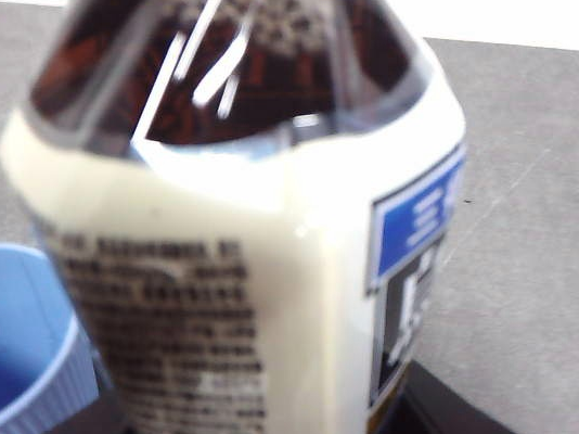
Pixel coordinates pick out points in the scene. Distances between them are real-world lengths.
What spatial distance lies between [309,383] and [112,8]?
0.175 feet

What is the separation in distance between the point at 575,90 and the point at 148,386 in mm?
592

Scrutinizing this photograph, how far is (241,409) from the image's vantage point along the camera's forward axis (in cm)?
6.0

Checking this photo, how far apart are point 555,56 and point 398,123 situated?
2.014 ft

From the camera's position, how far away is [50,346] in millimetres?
213

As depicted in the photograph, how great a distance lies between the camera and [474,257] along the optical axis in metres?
0.354

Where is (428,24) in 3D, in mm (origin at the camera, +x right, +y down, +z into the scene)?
(162, -224, 583)

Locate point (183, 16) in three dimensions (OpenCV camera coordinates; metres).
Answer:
(-0.013, -0.025, 0.061)

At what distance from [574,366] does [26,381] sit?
304 millimetres

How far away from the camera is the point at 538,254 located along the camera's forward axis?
361 millimetres

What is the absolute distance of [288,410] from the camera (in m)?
0.061

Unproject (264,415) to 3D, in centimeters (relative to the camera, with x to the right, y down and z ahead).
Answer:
(-0.3, 2.5, 6.1)

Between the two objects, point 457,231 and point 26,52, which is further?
point 26,52

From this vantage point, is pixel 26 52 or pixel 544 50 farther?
pixel 544 50

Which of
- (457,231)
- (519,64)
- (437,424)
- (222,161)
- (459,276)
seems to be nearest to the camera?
(222,161)

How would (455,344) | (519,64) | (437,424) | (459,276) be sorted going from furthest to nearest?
(519,64), (459,276), (455,344), (437,424)

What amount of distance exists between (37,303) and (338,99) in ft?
0.615

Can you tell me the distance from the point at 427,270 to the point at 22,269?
18.0 cm

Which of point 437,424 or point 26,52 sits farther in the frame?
point 26,52

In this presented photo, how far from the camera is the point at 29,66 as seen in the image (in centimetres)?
47.6

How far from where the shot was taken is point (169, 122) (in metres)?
0.056

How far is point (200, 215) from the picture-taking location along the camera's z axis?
2.01 inches

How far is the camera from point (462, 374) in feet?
0.942
